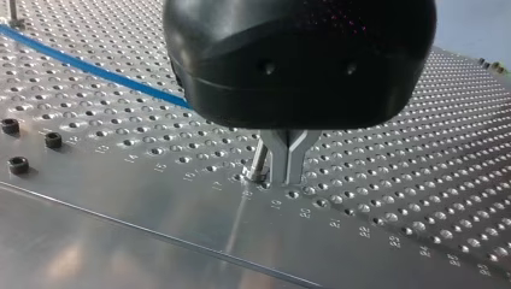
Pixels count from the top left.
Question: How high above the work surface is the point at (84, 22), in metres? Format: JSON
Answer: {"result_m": 0.000}

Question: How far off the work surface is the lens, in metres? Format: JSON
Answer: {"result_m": 0.155}

